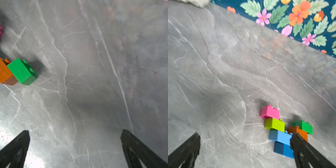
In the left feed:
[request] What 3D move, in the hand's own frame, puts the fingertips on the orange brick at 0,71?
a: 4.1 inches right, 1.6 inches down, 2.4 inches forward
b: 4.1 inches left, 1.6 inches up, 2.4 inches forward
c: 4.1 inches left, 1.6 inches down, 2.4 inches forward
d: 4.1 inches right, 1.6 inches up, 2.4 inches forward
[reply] b: 4.1 inches left, 1.6 inches up, 2.4 inches forward
